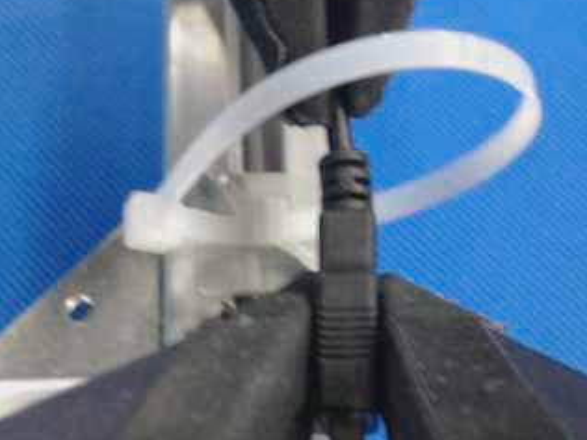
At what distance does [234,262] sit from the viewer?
6.79 inches

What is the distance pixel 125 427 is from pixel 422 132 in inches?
5.57

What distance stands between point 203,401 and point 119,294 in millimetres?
88

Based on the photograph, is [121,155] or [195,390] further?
[121,155]

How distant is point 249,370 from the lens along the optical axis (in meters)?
0.104

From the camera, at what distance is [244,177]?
0.177 m

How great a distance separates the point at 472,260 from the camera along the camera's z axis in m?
0.206

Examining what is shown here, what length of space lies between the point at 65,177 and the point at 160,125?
0.76 inches

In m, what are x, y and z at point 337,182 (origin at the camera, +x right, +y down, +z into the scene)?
(0.006, -0.005, 0.159)

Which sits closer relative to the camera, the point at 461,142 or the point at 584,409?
the point at 584,409

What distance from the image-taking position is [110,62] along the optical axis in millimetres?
217

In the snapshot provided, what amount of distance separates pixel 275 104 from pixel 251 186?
34 mm

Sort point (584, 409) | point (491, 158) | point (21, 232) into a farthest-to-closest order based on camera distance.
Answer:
1. point (21, 232)
2. point (491, 158)
3. point (584, 409)

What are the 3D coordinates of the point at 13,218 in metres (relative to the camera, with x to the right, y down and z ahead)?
(-0.047, 0.000, 0.202)

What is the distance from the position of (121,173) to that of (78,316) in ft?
0.118

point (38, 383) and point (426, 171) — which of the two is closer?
point (38, 383)

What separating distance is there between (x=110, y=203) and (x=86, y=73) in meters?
0.026

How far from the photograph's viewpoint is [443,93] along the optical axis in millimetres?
221

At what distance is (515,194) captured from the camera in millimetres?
212

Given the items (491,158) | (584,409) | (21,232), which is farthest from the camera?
(21,232)

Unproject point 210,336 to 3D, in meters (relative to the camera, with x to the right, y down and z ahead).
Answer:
(-0.008, 0.012, 0.116)

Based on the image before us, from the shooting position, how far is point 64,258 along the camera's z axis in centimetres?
20.0

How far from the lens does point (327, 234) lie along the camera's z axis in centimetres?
15.2
